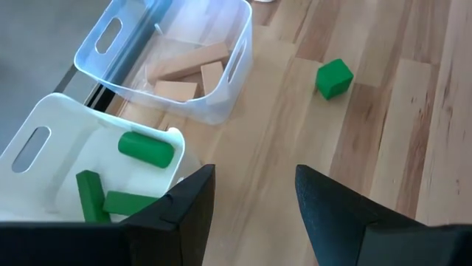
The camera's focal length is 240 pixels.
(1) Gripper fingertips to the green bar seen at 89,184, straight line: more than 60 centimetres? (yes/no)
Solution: No.
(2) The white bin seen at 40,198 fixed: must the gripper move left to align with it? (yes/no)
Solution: Yes.
